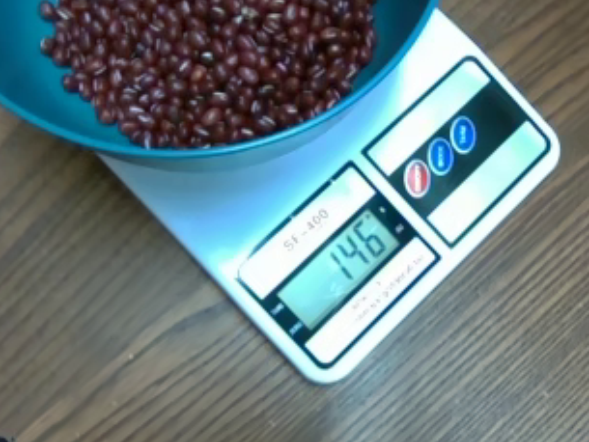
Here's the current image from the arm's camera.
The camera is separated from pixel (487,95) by 27 cm.
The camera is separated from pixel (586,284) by 27 cm.
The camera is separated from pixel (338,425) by 26 cm.
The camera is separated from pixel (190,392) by 26 cm.
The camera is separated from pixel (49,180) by 28 cm.
